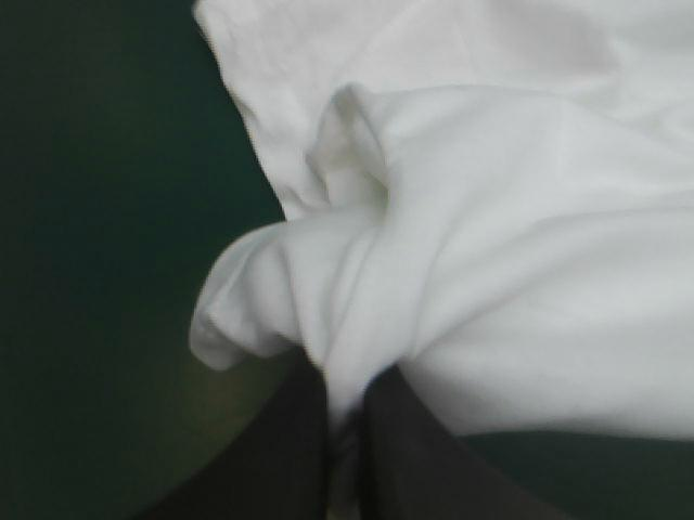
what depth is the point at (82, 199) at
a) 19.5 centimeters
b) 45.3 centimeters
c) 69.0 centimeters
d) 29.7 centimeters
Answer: d
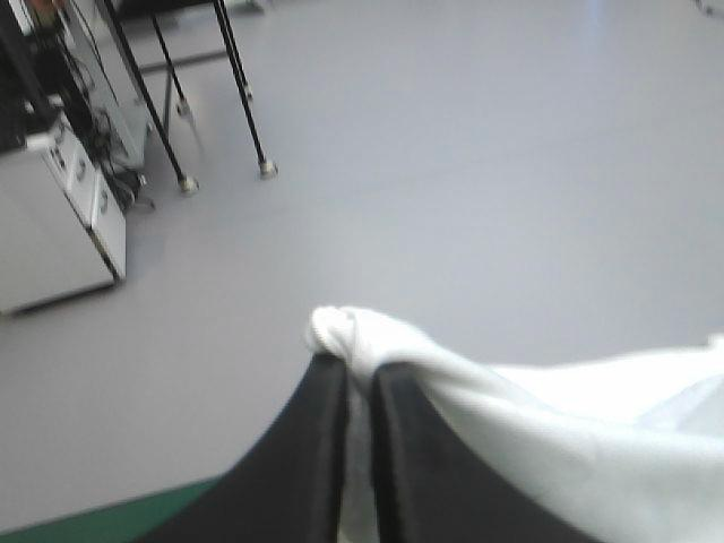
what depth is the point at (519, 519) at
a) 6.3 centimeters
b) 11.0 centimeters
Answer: a
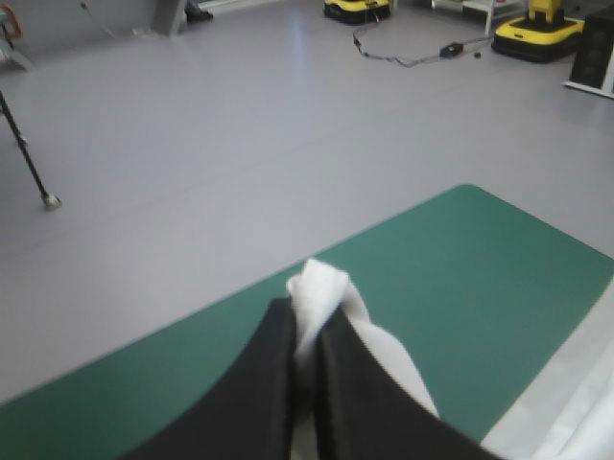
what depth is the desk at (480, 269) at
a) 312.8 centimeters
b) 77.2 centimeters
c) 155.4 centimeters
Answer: b
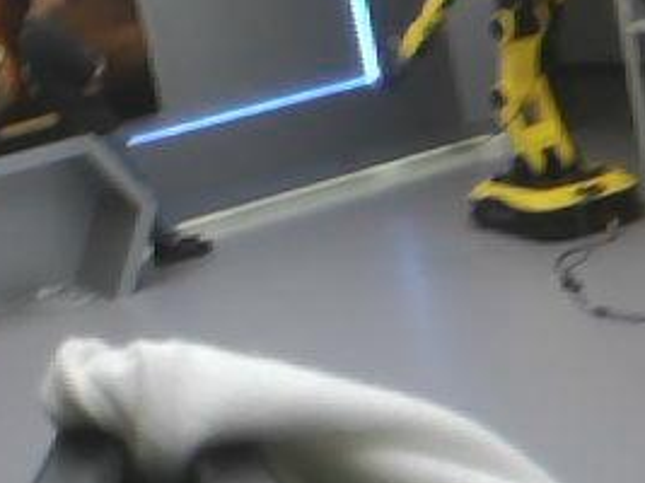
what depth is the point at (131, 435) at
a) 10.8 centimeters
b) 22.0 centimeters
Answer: a
